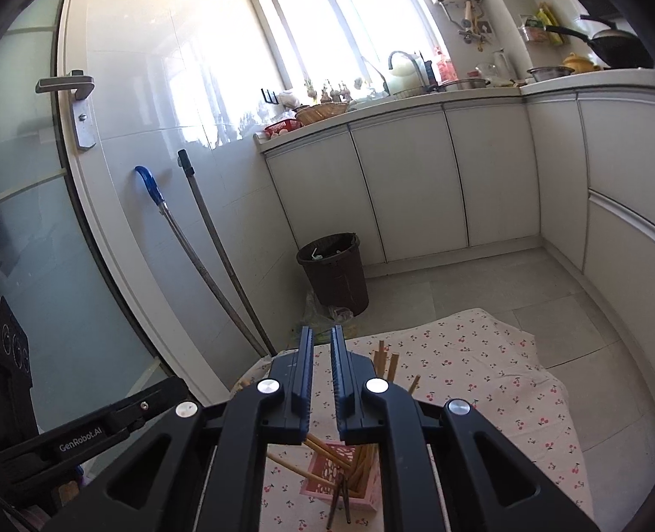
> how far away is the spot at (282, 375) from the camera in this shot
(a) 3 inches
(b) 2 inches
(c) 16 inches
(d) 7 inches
a
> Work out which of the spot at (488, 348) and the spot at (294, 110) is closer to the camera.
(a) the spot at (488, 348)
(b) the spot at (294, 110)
a
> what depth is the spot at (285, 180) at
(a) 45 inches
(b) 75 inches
a
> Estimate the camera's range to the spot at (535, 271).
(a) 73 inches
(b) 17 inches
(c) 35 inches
c
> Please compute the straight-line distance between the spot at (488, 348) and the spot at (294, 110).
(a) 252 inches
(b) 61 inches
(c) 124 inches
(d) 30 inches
b
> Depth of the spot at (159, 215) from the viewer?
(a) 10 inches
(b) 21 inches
b
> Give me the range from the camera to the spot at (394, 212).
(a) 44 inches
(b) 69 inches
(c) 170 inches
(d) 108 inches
a
